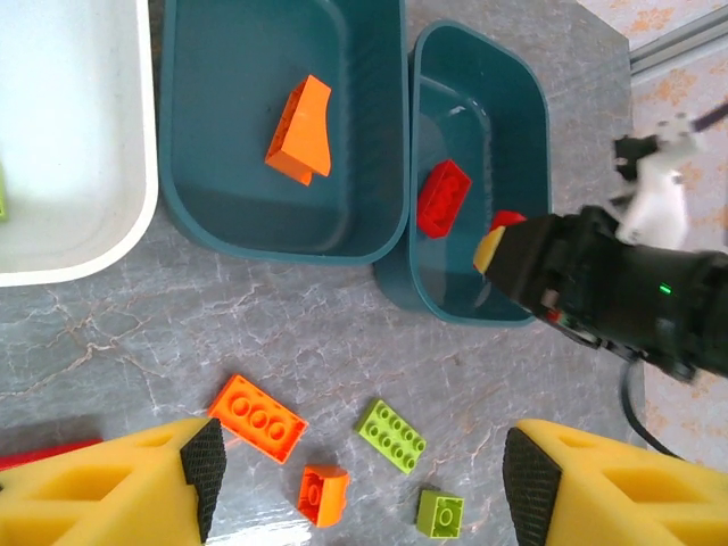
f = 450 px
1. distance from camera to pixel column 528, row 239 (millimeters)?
Its depth is about 279 millimeters.
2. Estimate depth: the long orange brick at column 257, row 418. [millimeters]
It's 303 millimeters away.
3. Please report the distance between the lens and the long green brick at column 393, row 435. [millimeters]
Maybe 361 millimeters.
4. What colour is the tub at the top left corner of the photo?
White
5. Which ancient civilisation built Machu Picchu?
The Inca
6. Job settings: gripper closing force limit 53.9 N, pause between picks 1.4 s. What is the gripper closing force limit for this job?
The gripper closing force limit is 53.9 N.
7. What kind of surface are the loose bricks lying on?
A grey, marble-patterned surface
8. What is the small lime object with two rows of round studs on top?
It is a toy building brick.
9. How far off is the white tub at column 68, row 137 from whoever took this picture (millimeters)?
It's 260 millimeters away.
